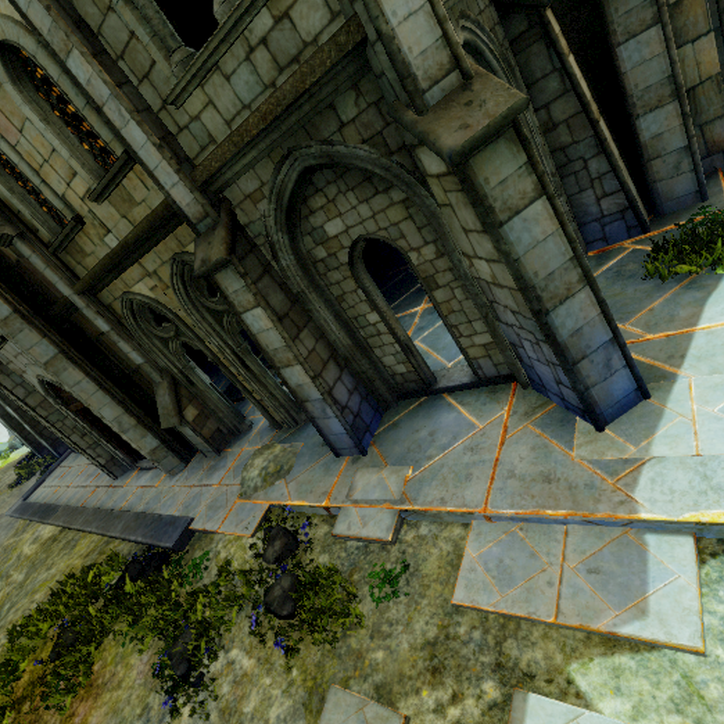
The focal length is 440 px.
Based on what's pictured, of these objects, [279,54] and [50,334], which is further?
[50,334]

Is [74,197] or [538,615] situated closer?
[538,615]

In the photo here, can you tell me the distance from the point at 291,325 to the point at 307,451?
296 cm

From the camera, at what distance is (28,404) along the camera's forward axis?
12.3 metres

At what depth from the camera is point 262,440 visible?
1012 centimetres

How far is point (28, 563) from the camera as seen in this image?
13045 mm

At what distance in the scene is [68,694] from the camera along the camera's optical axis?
279 inches

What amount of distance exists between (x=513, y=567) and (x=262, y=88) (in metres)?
5.97

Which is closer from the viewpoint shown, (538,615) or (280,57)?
(538,615)

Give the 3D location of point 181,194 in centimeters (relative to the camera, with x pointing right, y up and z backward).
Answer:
(-255, 232, -615)

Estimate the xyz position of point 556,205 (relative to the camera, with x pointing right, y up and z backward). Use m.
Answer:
(1.87, 1.51, -4.57)

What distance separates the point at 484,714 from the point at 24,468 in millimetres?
27610

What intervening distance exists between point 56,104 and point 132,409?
267 inches

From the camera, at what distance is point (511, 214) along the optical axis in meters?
4.53

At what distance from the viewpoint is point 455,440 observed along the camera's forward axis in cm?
664

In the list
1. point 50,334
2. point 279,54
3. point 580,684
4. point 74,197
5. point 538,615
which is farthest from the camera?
point 50,334

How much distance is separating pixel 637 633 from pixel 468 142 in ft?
14.7

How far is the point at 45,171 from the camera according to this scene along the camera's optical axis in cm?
729

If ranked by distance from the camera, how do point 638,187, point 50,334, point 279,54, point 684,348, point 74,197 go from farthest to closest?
point 50,334, point 638,187, point 74,197, point 684,348, point 279,54

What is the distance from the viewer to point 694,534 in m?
4.22

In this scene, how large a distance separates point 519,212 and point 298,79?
2591mm

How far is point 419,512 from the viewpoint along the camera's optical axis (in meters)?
5.98

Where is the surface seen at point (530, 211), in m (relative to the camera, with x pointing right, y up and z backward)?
(1.62, 1.46, -4.57)
